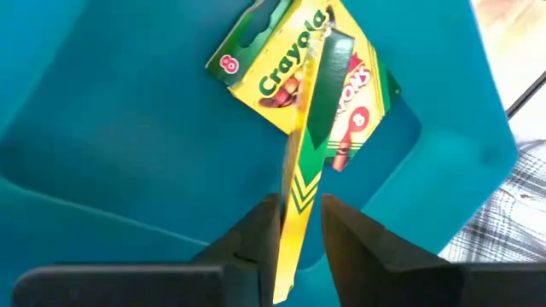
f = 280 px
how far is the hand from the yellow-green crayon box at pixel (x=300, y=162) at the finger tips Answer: 25 mm
